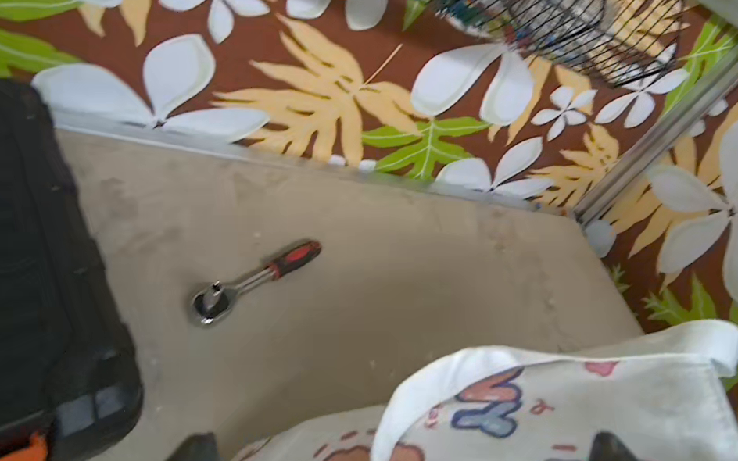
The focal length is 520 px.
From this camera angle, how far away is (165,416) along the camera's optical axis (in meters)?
0.407

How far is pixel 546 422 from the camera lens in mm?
288

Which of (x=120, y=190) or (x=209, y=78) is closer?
(x=120, y=190)

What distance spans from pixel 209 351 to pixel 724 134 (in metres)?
0.775

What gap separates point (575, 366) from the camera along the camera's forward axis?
0.999 ft

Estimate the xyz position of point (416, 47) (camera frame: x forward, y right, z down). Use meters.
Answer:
(0.591, 0.056, -0.201)

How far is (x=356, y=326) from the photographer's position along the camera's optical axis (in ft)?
1.747

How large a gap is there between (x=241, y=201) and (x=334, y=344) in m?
0.170

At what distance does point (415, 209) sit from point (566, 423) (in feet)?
1.408

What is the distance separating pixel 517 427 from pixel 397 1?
415mm

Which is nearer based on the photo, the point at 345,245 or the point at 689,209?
the point at 345,245

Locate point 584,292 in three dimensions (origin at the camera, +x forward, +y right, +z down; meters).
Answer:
(0.764, 0.319, 0.084)

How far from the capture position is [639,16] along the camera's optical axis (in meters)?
0.615

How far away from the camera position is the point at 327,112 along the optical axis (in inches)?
24.92

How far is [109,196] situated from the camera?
19.22 inches

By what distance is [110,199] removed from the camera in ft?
1.595

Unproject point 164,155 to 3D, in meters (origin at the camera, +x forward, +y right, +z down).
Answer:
(0.546, -0.205, -0.073)

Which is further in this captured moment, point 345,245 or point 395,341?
point 345,245

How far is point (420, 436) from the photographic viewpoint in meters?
0.302

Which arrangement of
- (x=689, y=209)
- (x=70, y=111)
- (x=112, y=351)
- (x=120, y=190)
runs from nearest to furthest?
(x=112, y=351) → (x=120, y=190) → (x=70, y=111) → (x=689, y=209)

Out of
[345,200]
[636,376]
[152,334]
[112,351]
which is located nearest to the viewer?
[636,376]

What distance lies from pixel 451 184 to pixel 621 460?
728mm

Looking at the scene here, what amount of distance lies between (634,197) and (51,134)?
0.852m
